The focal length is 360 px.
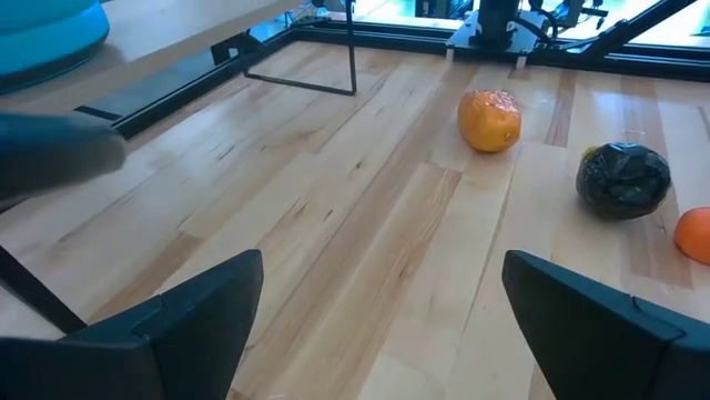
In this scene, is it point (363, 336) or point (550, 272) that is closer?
point (550, 272)

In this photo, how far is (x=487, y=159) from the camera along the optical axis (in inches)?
14.55

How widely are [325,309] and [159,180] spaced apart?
0.826 feet

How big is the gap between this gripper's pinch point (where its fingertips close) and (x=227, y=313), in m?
0.05

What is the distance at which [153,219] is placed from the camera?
1.102ft

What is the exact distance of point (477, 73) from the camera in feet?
1.74

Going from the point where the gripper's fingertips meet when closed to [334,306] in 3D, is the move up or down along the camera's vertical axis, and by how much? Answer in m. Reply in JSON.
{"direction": "down", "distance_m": 0.053}

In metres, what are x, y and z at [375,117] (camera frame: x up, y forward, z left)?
(0.109, 0.454, -0.023)

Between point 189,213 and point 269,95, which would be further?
point 269,95

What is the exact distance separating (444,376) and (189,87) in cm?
52.2

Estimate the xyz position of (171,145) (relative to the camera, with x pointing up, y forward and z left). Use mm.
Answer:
(72, 437, 227)

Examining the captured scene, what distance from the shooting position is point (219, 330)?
3.08 inches

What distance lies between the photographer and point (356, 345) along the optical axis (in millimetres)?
231

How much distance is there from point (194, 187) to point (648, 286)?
39.8 centimetres

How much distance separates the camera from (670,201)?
306mm

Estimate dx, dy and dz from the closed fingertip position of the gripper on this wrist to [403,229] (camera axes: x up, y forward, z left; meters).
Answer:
(-0.002, 0.195, -0.029)

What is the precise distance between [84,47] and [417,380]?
29.4 centimetres

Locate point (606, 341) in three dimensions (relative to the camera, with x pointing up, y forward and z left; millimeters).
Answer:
(-27, 69, -48)

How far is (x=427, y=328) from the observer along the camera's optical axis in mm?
236

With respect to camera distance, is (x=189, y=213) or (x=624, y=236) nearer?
(x=624, y=236)

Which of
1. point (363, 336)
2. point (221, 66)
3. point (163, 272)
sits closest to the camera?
point (363, 336)

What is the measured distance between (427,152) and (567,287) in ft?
1.04

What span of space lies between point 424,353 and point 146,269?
0.23 metres

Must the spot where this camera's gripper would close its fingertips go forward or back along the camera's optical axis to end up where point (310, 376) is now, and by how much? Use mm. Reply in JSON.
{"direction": "forward", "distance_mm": 109}

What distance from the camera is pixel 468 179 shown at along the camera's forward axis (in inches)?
13.72

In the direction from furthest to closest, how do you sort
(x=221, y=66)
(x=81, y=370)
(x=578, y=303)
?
1. (x=221, y=66)
2. (x=578, y=303)
3. (x=81, y=370)

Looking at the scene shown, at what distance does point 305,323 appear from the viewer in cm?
24.5
